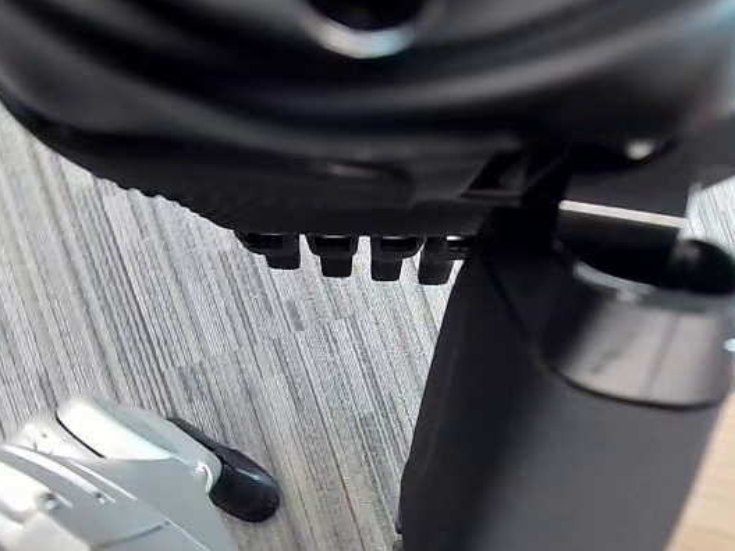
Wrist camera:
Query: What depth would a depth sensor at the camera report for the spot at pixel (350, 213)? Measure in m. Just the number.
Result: 0.076
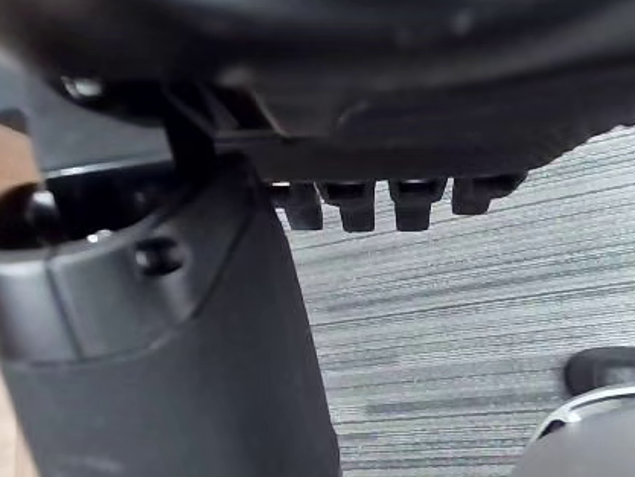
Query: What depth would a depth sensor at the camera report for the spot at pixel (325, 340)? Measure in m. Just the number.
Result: 0.615
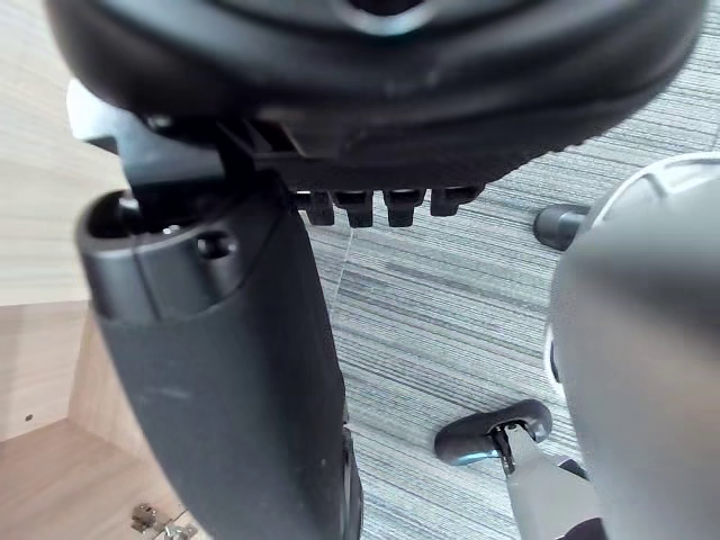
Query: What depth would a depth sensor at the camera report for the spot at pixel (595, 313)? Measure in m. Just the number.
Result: 0.149
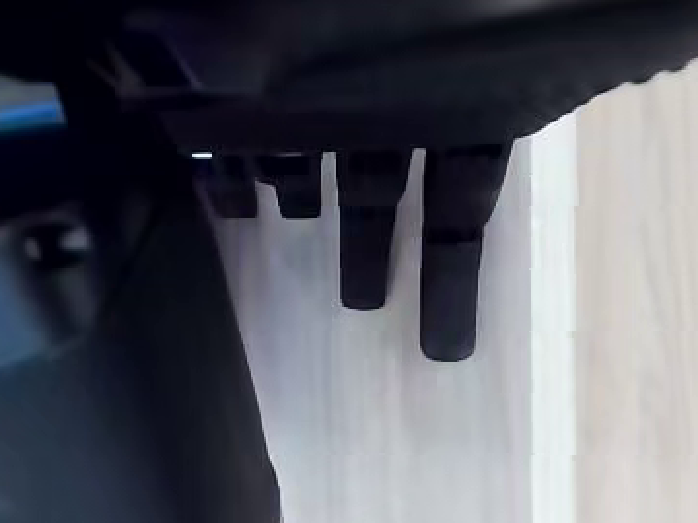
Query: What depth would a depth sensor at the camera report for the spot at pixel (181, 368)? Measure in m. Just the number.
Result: 0.059
